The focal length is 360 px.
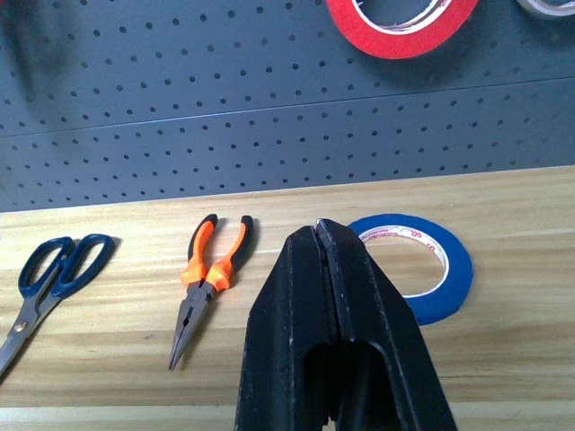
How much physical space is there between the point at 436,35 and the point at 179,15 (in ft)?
0.705

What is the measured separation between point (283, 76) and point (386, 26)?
0.322 ft

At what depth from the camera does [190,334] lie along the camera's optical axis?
25.6 centimetres

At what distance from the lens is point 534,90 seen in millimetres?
330

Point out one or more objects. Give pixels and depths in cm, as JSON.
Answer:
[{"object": "tape", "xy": [430, 270], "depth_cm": 28.0}]

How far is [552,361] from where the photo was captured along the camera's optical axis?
211 millimetres

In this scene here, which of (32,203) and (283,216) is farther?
(32,203)

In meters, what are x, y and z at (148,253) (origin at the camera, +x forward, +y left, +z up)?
(0.339, 0.129, -0.037)

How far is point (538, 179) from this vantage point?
336 millimetres

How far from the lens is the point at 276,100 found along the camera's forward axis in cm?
34.6

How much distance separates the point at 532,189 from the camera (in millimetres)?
328

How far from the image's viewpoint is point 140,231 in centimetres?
36.8

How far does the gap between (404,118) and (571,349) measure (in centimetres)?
23.2

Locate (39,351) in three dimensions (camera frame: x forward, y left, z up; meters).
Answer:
(0.267, 0.186, -0.105)

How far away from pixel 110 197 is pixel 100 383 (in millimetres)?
243

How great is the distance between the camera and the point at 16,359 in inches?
10.45

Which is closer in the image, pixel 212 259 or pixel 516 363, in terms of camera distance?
pixel 516 363

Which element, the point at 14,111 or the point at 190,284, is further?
the point at 14,111
